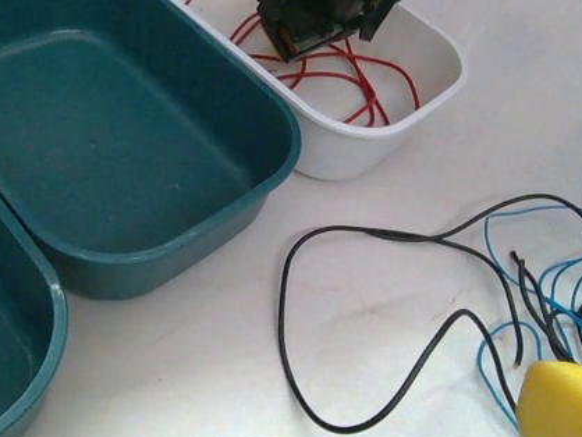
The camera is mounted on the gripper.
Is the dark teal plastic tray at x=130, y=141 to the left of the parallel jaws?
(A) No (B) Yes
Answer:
(B)
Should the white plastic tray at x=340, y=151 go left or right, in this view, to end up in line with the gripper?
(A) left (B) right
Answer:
(A)
